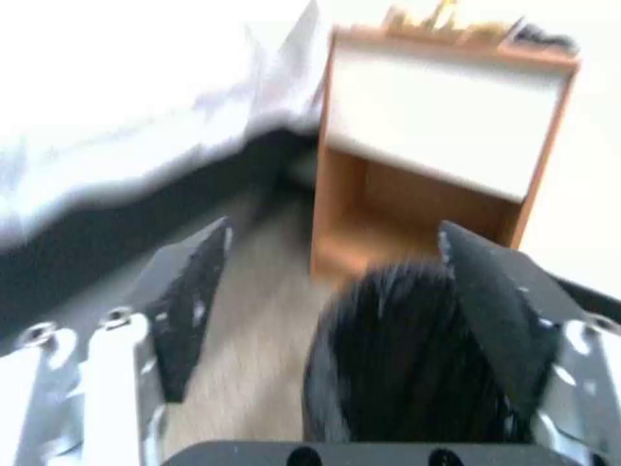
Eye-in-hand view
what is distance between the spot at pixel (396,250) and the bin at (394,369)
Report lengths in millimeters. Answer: about 399 mm
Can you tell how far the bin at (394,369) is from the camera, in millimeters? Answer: about 380 mm
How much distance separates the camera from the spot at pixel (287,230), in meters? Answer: about 0.89 m
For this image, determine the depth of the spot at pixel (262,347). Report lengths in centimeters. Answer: about 60 cm
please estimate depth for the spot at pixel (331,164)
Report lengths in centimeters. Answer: about 70 cm
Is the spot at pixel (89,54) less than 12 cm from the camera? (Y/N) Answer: N
